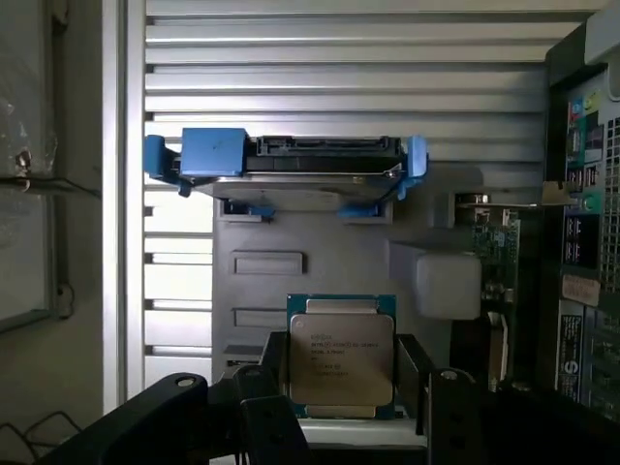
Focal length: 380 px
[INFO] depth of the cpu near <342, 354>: 5.5 in
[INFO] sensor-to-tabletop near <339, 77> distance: 12.2 in
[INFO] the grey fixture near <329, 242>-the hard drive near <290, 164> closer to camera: the hard drive
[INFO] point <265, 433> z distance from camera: 2.9 in
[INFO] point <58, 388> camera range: 46.9 in
